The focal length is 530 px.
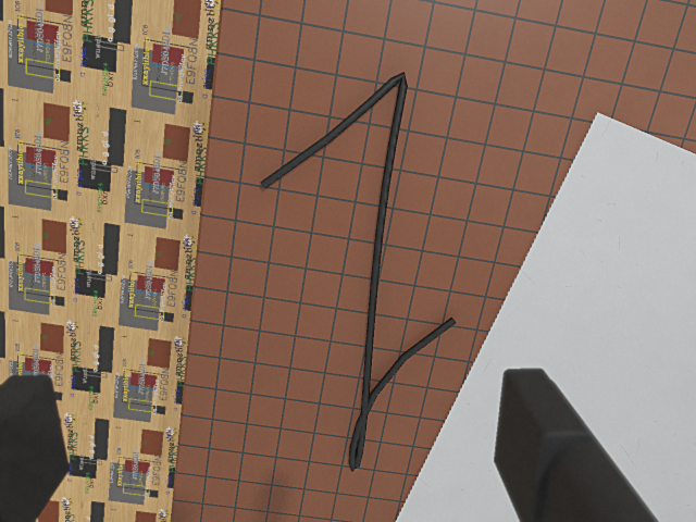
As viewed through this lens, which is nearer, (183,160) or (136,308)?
(183,160)

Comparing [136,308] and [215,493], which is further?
[136,308]

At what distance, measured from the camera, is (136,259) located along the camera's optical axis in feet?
3.439

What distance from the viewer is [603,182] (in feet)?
1.030

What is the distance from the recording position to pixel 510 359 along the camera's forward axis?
1.133ft

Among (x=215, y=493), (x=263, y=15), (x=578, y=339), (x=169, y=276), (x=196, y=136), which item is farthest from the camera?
(x=169, y=276)

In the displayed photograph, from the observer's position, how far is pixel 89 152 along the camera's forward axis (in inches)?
38.93

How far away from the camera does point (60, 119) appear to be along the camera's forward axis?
3.185ft

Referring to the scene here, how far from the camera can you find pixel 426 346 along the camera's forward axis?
0.343m

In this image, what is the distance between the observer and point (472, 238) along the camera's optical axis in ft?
1.061

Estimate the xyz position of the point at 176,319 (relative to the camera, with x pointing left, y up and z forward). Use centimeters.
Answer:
(34.9, -11.8, 108.5)

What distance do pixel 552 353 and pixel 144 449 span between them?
1.069 m

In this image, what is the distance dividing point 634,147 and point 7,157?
1.055m

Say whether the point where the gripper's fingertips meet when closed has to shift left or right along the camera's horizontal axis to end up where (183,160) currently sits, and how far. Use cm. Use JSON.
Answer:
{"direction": "left", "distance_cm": 29.5}

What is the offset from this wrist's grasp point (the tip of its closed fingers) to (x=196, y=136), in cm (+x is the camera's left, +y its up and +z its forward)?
(26.7, 26.3, 87.6)

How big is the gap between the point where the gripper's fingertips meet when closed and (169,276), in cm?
101.1

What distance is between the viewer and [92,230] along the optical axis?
40.54 inches

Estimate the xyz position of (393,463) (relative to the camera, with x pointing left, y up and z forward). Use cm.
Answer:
(-3.1, -14.0, 36.7)

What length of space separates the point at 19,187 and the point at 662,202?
1.064m

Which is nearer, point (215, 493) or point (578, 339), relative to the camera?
point (578, 339)

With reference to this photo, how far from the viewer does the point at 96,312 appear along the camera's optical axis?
1.077 meters

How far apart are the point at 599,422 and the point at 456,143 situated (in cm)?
21.4

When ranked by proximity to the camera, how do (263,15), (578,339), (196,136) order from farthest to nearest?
(196,136), (578,339), (263,15)

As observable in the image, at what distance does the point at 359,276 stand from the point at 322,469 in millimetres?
141

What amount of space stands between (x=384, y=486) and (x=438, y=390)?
82mm

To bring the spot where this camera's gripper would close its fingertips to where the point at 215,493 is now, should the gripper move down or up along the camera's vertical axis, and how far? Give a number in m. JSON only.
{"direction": "down", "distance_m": 0.129}

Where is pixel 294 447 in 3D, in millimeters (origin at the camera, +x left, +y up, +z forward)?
(37, -126, 362)
